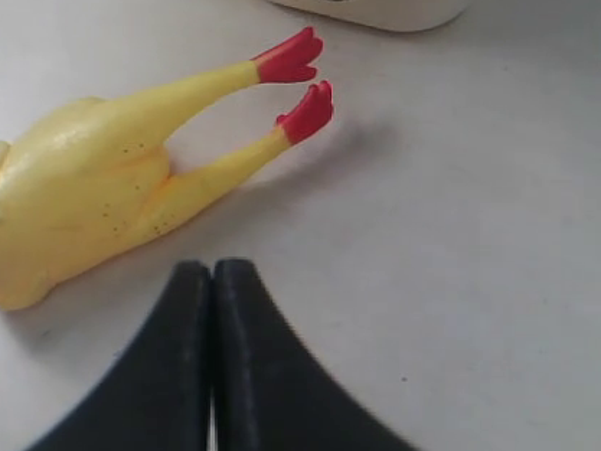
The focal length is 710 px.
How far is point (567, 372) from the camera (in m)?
0.324
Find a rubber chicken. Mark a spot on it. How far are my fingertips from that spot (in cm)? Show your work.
Where the fingertips would meet: pixel (209, 314), depth ≈ 12.0 cm
Rubber chicken: pixel (49, 203), depth ≈ 34.5 cm
Forward = object depth − fingertip depth = 34.5 − 12.0 = 22.5 cm
Right of the fingertips ≈ -7.9 cm
Down from the fingertips ≈ 0.6 cm
Distance = √(forward² + right² + down²) = √(22.5² + (-7.9)² + 0.6²) = 23.9 cm
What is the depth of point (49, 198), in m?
0.345
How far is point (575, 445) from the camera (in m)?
0.308
